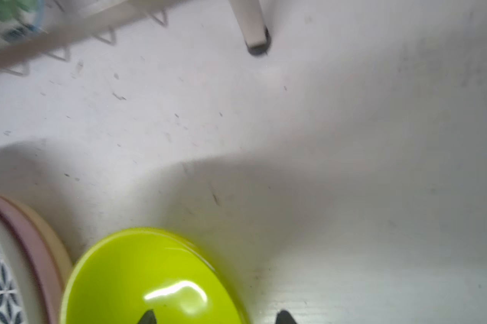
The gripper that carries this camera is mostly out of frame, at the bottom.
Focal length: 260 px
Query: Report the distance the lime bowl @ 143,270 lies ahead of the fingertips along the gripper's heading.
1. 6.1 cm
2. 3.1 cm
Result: 1. 6.1 cm
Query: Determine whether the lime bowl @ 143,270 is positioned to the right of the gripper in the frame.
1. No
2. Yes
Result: 1. No
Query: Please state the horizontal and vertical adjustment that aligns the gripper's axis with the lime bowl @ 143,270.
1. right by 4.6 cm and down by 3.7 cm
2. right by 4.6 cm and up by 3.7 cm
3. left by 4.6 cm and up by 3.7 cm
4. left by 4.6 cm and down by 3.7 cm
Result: 4. left by 4.6 cm and down by 3.7 cm
